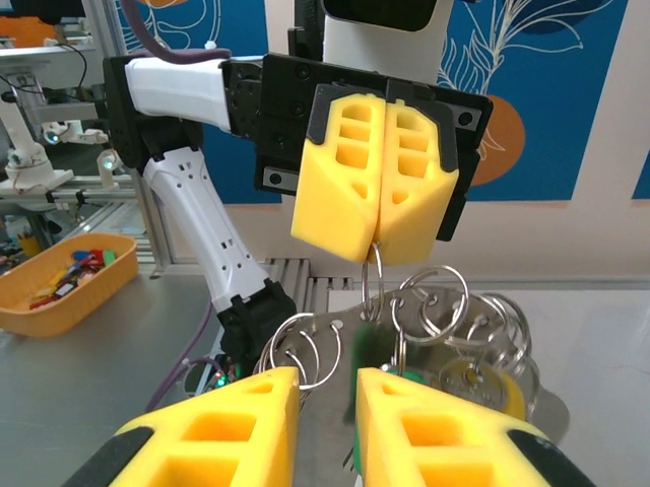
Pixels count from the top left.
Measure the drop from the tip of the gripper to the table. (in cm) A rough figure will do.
35 centimeters
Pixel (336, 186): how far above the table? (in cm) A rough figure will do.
39 centimeters
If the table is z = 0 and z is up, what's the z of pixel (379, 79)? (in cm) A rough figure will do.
41 centimeters
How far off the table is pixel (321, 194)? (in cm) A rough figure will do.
38 centimeters
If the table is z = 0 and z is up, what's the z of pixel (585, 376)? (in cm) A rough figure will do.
0 centimeters
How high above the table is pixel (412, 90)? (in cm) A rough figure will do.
41 centimeters
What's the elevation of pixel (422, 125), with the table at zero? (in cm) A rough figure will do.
40 centimeters
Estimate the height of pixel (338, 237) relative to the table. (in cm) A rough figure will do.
37 centimeters
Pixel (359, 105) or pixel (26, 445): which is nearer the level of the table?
pixel (26, 445)
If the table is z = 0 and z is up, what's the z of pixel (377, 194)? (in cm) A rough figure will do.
39 centimeters
